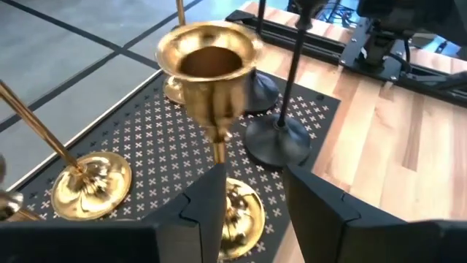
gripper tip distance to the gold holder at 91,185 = 6.3 inches
